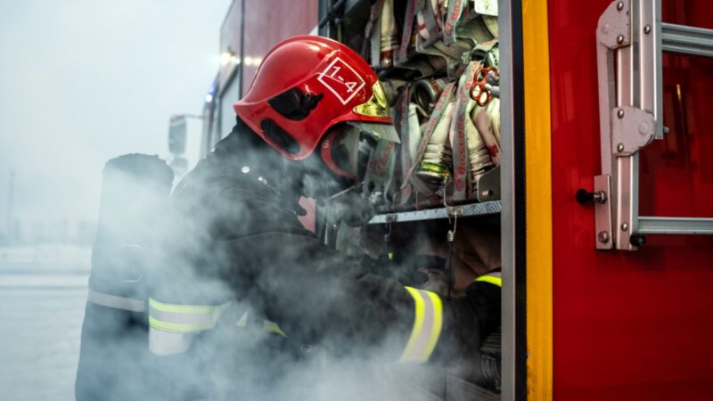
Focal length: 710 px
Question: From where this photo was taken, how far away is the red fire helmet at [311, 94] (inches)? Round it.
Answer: Roughly 60 inches from the viewpoint.

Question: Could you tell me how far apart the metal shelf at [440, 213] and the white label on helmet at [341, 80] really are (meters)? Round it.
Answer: Estimated: 0.38 meters.

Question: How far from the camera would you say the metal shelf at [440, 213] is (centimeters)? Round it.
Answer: About 164 centimeters.

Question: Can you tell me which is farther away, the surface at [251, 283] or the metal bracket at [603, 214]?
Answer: I think the surface at [251, 283].

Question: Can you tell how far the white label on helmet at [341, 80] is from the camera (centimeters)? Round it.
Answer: 156 centimeters or so.

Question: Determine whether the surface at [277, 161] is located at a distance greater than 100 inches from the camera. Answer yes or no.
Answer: No

